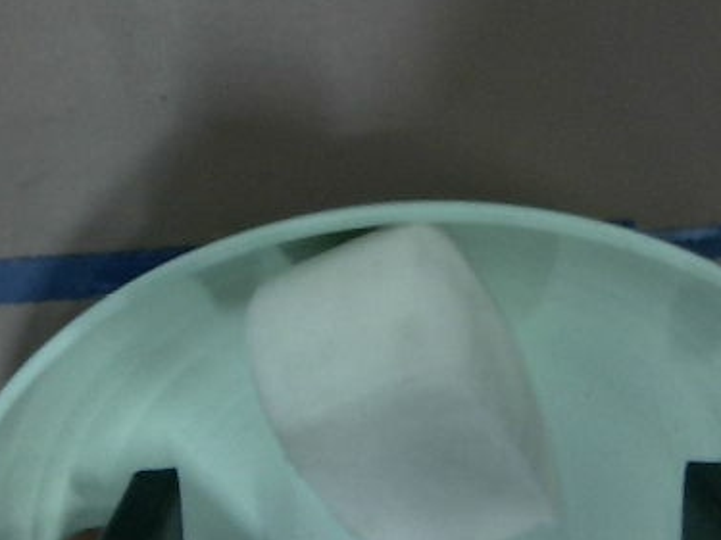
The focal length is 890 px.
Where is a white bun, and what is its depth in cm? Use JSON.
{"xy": [402, 414], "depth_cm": 15.0}
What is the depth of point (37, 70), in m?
0.162
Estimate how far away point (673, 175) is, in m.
0.171
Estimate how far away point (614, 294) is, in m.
0.174
